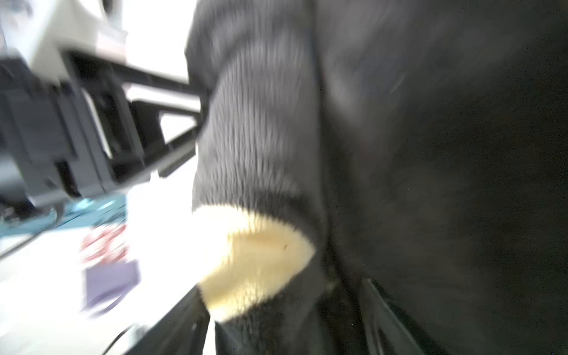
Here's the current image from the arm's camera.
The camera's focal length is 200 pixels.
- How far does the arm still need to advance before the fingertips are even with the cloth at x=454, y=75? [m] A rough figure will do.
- 0.02 m
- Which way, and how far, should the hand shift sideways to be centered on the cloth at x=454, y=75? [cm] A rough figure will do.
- 7 cm right
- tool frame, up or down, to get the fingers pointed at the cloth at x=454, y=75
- up
